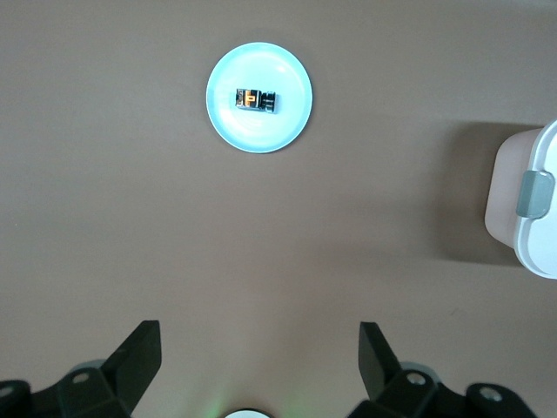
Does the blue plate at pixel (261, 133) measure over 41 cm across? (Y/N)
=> N
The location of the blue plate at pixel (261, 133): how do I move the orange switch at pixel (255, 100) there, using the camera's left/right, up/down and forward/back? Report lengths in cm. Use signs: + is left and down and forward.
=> [-0.8, 4.9, 3.4]
